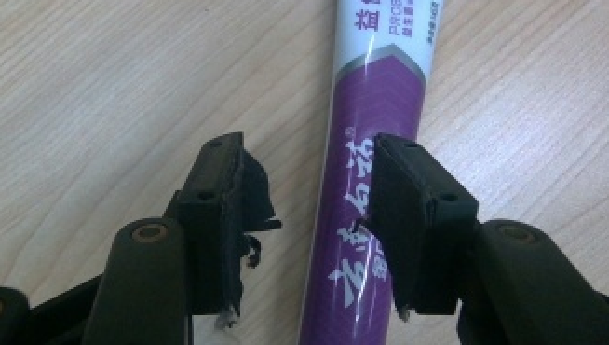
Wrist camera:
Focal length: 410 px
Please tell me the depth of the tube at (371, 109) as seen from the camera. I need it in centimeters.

13.6

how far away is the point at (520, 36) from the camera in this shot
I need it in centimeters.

16.1

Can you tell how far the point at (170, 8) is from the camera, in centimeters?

15.3

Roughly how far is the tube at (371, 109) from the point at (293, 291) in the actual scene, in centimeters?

7.5

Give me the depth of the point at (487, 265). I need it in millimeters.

68

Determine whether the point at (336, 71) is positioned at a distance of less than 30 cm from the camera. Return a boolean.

true

